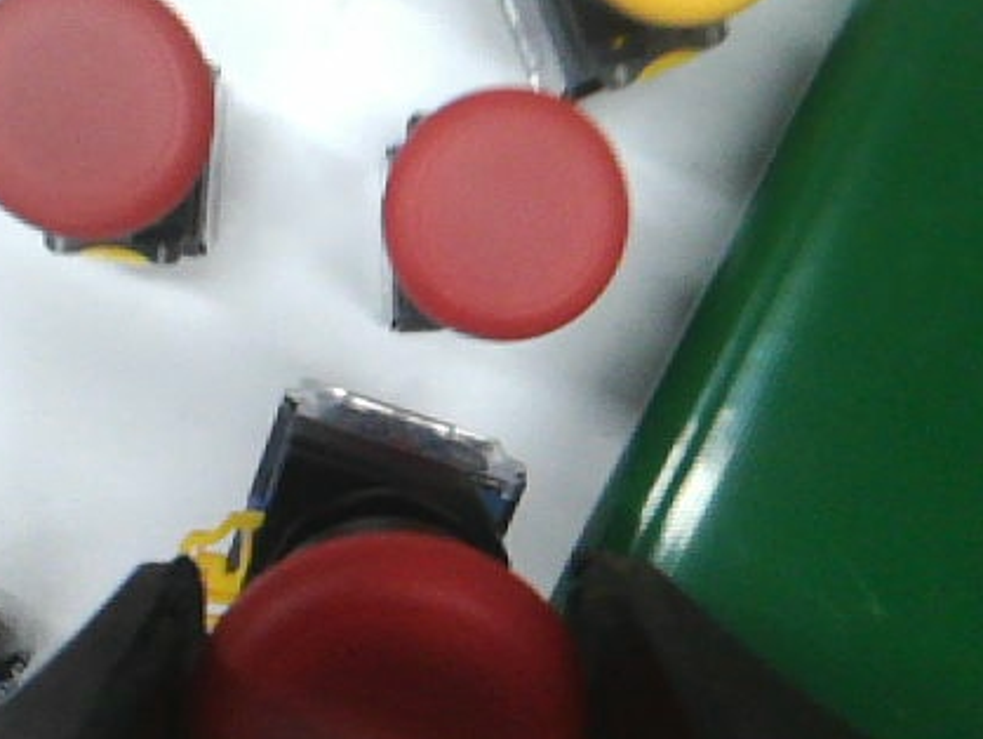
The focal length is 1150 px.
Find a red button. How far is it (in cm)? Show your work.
Position in the image: (389, 714)
Edge pixels: (196, 724), (582, 724)
Span in the image = 582 - 196 = 386 px
Actual span ≈ 3.8 cm
Depth = focal length * actual span / span in the image = 1150 * 3.8 / 386 = 11.3 cm
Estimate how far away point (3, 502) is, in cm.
24.8
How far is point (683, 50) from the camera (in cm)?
21.3
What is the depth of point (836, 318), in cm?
18.8
